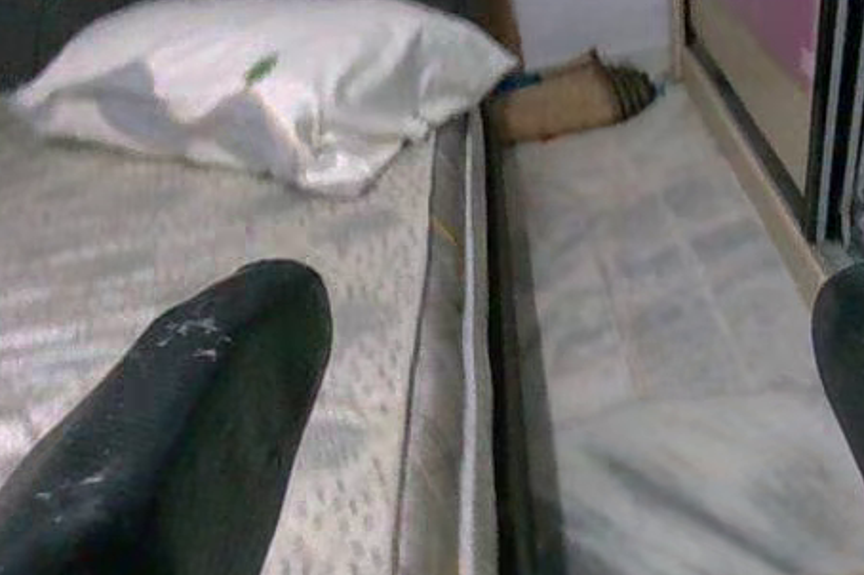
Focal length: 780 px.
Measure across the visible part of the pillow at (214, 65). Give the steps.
Physical size ≈ 52.2 cm
Edge pixels: (75, 36), (455, 115)
Size in pixels = √((455 - 75)² + (115 - 36)²) = 388 px
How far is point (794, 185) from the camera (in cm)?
125.9
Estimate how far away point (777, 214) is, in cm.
124.5
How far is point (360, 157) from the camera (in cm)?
89.0
